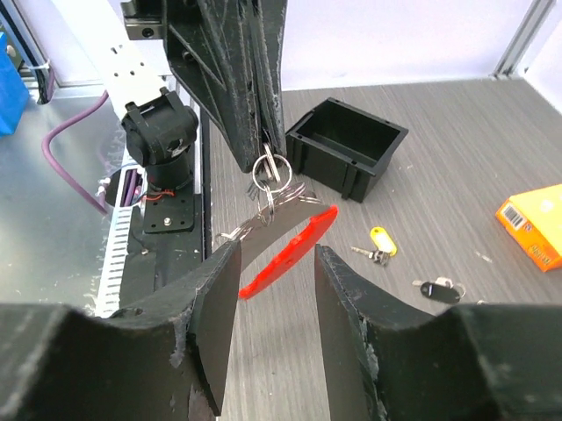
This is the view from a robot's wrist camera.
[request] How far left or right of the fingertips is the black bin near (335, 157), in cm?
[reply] About 7.5 centimeters right, I think.
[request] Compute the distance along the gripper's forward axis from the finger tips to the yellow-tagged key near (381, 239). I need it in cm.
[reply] It's 19.7 centimeters.
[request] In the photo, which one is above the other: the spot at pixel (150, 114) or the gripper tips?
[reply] The spot at pixel (150, 114) appears above the gripper tips in the photo.
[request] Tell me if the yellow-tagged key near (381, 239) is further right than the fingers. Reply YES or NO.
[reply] YES.
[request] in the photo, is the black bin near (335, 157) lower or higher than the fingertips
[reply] The black bin near (335, 157) is higher in the photo.
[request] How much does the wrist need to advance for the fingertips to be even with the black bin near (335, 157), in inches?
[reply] 11.1 inches along the approach axis.
